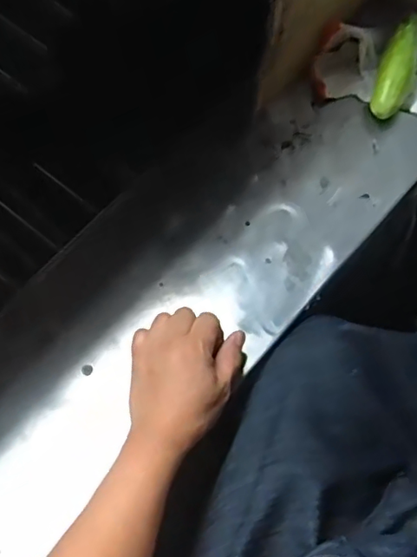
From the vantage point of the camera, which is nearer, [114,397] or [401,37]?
[114,397]

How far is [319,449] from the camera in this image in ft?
1.49

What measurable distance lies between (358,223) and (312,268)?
7.5 centimetres

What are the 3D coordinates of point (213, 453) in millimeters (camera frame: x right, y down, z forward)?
(5, 164, 505)

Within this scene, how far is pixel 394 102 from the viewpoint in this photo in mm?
620

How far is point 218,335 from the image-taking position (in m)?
0.50

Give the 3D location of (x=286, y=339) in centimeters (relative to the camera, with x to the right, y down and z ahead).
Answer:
(7.6, 6.0, 54.0)

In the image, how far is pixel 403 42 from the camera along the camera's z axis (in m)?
0.62

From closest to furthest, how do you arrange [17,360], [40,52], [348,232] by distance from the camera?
[17,360], [348,232], [40,52]

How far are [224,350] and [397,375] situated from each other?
17.1 cm

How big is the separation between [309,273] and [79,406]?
260mm

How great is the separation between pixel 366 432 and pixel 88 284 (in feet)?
1.00

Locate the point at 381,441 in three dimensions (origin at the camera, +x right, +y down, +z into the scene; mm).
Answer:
(158, 149, 501)

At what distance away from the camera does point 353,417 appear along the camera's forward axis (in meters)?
0.49

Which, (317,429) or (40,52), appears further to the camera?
(40,52)

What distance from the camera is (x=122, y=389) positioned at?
0.50m

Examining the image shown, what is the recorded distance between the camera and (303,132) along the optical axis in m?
0.63

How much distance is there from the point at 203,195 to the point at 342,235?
0.490 ft

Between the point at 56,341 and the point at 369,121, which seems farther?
the point at 369,121

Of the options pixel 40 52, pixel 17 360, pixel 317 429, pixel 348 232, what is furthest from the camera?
pixel 40 52

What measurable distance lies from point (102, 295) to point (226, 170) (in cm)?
18.4

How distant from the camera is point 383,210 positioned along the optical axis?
0.59m

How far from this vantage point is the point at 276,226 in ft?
1.93
